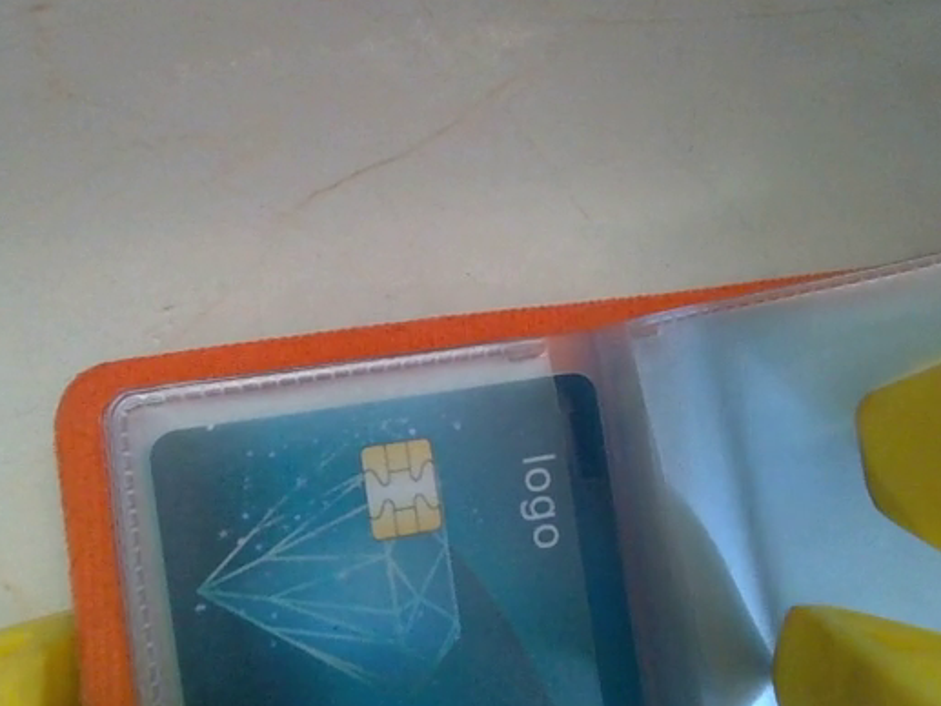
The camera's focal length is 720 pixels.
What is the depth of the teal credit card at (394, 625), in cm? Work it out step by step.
Real size ≈ 5.4 cm
Edge pixels: (176, 656), (623, 593)
Size in the image = √((623 - 176)² + (656 - 593)²) = 451 px
Distance from the camera = focal length · real size / size in the image = 720 · 5.4 / 451 = 8.6 cm
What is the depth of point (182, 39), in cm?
10.0
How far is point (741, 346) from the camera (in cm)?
9.4
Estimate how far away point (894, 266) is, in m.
0.11
